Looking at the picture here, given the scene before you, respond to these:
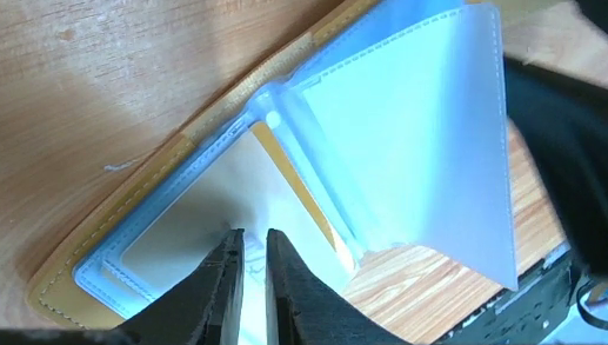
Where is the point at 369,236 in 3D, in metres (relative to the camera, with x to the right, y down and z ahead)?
(0.023, 0.023, 0.188)

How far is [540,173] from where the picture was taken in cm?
18.2

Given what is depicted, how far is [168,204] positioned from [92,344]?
106mm

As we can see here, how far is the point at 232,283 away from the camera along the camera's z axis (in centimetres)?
10.8

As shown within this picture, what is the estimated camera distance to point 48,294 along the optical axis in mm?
124

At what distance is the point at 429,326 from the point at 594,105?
0.185 metres

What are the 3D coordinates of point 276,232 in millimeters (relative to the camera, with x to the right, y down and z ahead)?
(-8, 17, 140)

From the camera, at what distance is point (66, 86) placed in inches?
4.22

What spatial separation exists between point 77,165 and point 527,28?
0.188 meters

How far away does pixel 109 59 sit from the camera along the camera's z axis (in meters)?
0.111

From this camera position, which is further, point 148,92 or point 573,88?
point 573,88

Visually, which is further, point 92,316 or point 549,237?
point 549,237

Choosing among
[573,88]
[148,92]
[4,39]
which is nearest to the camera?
[4,39]

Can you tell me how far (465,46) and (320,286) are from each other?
0.080 m

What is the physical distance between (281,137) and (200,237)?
0.037 m

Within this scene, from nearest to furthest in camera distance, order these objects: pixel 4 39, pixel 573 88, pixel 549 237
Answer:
pixel 4 39 → pixel 573 88 → pixel 549 237

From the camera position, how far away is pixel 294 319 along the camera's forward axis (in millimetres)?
82

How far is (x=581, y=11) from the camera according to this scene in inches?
7.69

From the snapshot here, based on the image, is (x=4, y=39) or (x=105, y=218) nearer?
(x=4, y=39)

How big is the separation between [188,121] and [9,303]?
65 millimetres

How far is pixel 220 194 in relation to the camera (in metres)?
0.142

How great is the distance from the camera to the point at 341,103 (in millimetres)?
146

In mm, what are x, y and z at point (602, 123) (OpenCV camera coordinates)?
(80, -13, 145)
